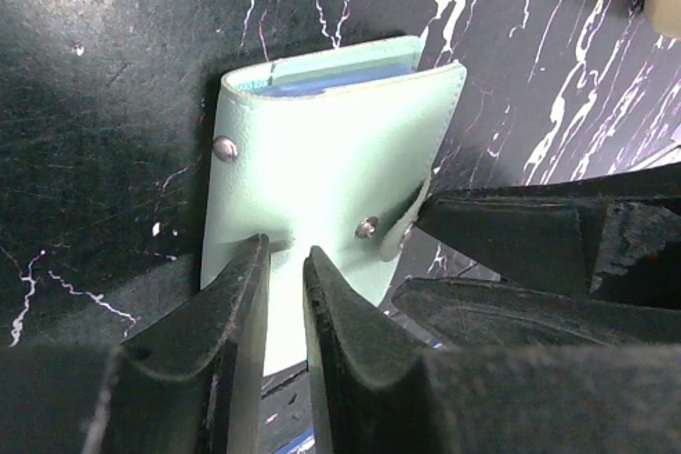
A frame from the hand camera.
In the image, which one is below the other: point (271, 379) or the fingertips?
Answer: point (271, 379)
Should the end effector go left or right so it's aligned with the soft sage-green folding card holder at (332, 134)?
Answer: right
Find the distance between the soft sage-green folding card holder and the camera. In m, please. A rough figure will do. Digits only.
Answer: 0.13
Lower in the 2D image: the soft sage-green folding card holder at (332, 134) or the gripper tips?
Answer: the gripper tips
